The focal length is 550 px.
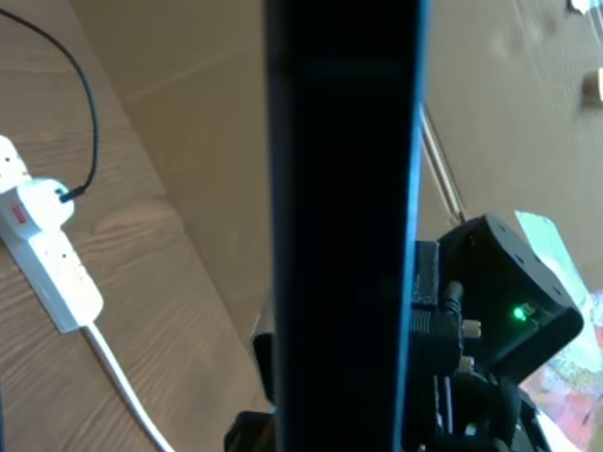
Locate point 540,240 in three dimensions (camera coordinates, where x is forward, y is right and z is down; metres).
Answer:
(0.892, 0.404, 0.024)

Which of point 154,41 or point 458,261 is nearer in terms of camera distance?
point 458,261

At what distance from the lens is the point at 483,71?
2.761 feet

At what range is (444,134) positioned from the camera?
86.9 centimetres

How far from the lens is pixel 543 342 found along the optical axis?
0.24m

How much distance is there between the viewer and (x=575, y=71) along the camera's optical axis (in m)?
0.83

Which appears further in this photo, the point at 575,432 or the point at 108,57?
the point at 575,432

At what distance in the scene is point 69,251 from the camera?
58.3 cm

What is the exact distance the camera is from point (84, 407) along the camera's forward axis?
0.55m

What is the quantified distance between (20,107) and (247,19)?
1.212 feet

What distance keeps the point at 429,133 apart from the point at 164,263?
461 millimetres

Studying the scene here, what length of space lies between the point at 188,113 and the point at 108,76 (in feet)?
0.47

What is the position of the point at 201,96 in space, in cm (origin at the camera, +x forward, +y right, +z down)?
(90.0, -15.9, -20.9)

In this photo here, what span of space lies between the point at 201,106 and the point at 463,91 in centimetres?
42.0

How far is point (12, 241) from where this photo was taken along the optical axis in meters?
0.54

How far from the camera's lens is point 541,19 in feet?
2.68

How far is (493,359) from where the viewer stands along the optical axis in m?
0.25

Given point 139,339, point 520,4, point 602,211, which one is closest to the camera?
point 139,339

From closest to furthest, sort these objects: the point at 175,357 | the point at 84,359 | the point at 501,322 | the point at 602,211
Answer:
1. the point at 501,322
2. the point at 84,359
3. the point at 175,357
4. the point at 602,211

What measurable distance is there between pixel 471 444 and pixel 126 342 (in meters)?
0.54

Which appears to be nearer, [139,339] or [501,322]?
[501,322]

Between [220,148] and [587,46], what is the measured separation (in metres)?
0.60

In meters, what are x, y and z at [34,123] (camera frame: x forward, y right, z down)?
(0.667, -0.313, -0.121)
